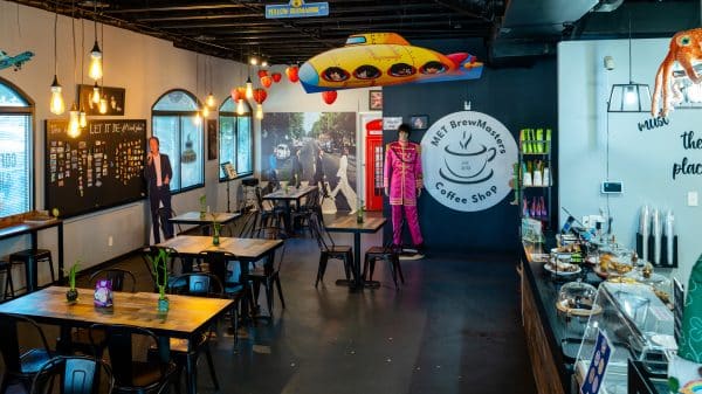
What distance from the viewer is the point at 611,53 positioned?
6672 millimetres

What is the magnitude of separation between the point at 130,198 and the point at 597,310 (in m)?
8.23

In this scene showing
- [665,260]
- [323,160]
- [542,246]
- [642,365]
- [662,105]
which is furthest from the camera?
[323,160]

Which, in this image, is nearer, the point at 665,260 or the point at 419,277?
the point at 665,260

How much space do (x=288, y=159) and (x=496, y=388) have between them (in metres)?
10.8

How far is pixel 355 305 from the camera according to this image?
702 centimetres

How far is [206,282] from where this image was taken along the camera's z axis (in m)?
5.31

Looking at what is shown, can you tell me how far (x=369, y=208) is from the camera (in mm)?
14930

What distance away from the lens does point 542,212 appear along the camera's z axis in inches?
326

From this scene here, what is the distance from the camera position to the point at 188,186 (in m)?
12.0

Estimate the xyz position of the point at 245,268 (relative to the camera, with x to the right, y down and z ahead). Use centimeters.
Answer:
(-105, 71, 611)

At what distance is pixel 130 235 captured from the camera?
32.1ft

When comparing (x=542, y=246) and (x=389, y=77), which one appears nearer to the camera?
(x=542, y=246)

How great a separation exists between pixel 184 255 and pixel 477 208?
523cm

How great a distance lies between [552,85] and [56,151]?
7161 millimetres

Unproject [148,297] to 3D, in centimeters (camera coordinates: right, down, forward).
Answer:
(-154, 76, 468)

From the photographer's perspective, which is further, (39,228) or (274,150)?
(274,150)

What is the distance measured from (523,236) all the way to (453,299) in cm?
175

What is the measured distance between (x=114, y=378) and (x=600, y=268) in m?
3.20

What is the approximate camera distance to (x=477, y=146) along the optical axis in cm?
978

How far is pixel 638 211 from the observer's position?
673 centimetres

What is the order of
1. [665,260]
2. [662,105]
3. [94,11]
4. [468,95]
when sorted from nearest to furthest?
1. [662,105]
2. [665,260]
3. [94,11]
4. [468,95]

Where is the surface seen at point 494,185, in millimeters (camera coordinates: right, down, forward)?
(2276, -186, 9797)
